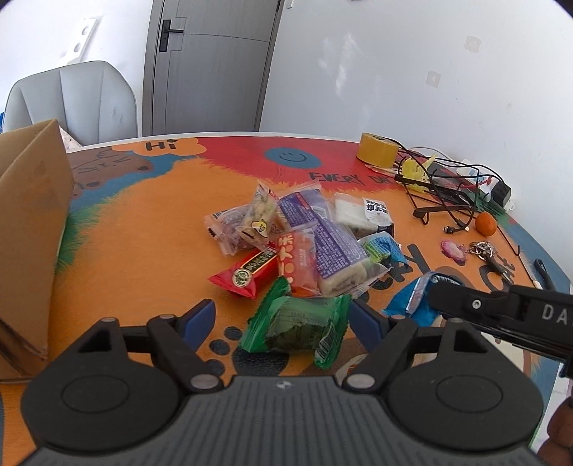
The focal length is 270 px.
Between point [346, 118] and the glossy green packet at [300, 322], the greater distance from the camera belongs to point [346, 118].
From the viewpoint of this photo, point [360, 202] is 0.274 metres away.
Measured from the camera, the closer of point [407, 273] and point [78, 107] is point [407, 273].
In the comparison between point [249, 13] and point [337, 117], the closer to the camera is point [337, 117].
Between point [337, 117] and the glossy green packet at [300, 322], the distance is 1.179 metres.
